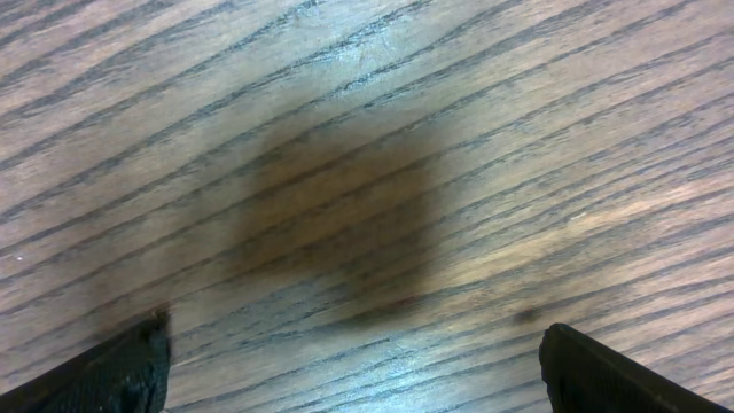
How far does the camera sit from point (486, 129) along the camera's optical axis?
0.317 ft

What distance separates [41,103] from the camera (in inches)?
3.48

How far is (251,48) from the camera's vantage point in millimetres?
90

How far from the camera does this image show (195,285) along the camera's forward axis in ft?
0.322

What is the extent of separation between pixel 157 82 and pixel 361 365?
91 millimetres

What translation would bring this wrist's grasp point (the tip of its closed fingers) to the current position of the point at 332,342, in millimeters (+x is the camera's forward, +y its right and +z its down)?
(9, -9, 4)

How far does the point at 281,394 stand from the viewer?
0.105 m

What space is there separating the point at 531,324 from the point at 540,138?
0.173 ft

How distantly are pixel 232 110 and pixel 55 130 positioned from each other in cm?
4.3

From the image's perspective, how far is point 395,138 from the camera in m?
0.095

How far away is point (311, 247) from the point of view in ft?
0.323

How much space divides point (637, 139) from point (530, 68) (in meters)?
0.036

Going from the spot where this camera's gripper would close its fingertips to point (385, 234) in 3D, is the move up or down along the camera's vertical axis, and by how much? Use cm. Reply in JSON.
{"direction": "up", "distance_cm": 2.7}

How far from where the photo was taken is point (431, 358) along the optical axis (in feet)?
0.349

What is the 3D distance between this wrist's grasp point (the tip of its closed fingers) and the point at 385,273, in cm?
1.8

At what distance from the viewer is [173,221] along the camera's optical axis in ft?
0.312

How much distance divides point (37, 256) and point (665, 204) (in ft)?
0.554

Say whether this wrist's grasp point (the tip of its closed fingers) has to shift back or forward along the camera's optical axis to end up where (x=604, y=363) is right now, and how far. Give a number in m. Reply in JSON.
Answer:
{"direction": "back", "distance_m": 0.022}

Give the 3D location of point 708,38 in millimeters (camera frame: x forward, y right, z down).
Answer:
(97, 90, -43)

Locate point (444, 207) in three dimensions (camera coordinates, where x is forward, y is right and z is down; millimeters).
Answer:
(99, 21, 1)

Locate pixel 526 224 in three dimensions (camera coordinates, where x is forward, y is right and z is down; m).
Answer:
(0.102, 0.045, 0.005)
